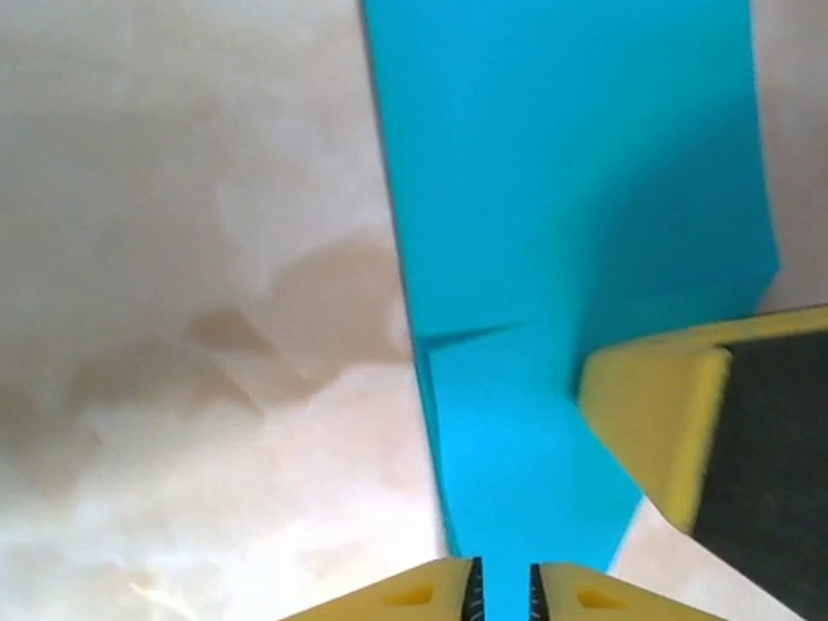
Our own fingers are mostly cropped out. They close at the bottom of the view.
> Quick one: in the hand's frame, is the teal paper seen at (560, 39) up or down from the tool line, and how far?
up 6.2 centimeters
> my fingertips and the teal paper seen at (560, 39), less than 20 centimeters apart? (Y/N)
Y
